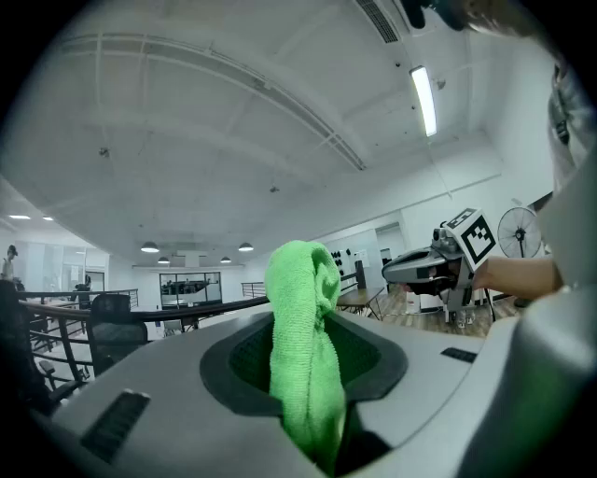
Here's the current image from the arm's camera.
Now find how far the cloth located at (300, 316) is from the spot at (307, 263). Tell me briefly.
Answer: Around 0.04 m, point to point.
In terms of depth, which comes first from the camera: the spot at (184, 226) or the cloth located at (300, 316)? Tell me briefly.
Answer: Closer: the cloth located at (300, 316)
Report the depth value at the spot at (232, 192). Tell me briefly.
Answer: Around 3.52 m.
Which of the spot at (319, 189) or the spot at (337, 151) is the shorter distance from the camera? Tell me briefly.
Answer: The spot at (337, 151), by the look of it.
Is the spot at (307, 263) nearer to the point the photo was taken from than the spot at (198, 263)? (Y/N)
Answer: Y.
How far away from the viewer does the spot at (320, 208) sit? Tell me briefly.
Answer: Roughly 3.82 m.
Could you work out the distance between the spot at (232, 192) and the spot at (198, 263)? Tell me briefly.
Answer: Close to 3.92 m.
